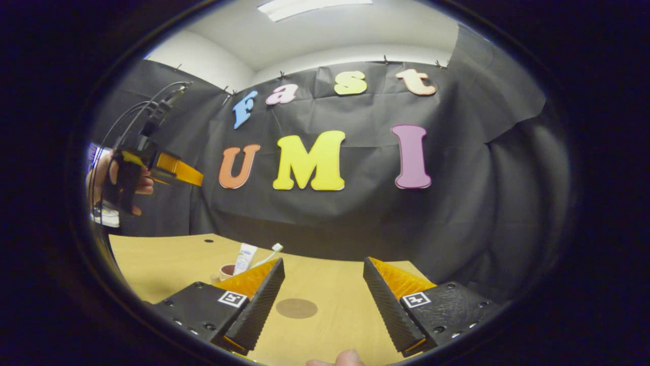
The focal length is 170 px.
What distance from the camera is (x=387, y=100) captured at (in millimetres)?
781

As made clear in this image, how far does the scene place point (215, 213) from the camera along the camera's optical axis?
2.964 feet

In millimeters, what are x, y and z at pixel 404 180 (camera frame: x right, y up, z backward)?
(334, 35, -638)

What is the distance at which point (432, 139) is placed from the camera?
2.047ft

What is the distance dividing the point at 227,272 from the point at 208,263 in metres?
0.253

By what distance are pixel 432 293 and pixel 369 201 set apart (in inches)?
25.10

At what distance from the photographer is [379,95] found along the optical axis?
0.807m

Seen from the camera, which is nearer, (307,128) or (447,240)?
(447,240)

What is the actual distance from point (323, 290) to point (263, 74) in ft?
6.885

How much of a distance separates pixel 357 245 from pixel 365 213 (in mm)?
172

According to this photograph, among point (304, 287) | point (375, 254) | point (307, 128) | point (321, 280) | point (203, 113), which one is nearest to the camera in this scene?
point (304, 287)

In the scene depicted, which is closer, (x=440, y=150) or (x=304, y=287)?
(x=304, y=287)

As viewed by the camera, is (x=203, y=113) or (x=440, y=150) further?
(x=203, y=113)

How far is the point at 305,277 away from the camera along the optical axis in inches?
19.86

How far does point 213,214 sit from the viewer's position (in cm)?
91.3

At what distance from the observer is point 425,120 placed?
2.134ft

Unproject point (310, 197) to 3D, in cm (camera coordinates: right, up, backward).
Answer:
(-7.7, -5.1, -77.3)

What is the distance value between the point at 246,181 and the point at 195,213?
63.5 cm

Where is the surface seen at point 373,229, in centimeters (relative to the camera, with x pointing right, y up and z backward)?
(20.6, -20.4, -67.6)

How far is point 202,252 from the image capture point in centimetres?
53.7

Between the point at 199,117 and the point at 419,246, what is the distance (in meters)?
1.991

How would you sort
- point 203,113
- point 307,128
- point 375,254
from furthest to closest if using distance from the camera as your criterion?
point 203,113, point 307,128, point 375,254

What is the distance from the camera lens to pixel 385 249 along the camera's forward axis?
655 mm
